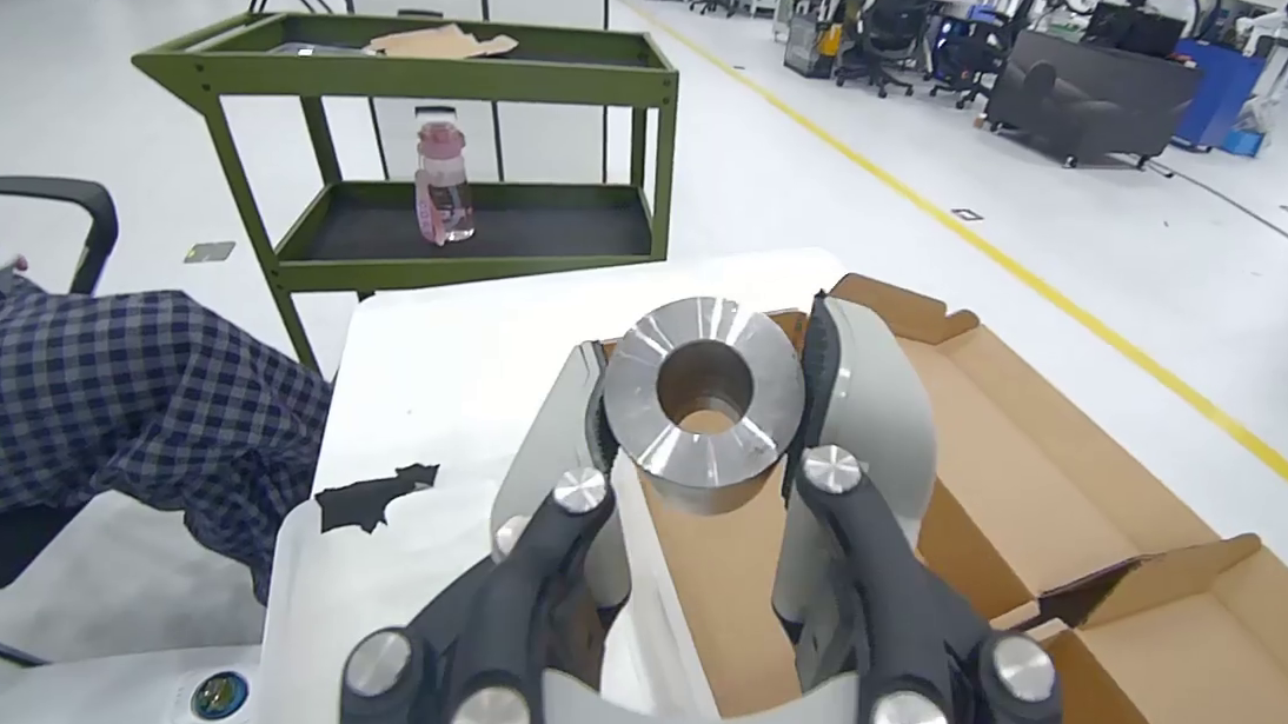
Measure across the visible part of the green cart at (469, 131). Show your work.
Real size ~ 66.4 cm
Opposite edges: (235, 203), (673, 70)
Size in the image = sqrt((673 - 235)**2 + (203 - 70)**2) = 458 px
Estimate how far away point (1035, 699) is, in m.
0.064
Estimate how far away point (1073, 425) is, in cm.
53.2
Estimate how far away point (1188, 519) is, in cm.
44.5
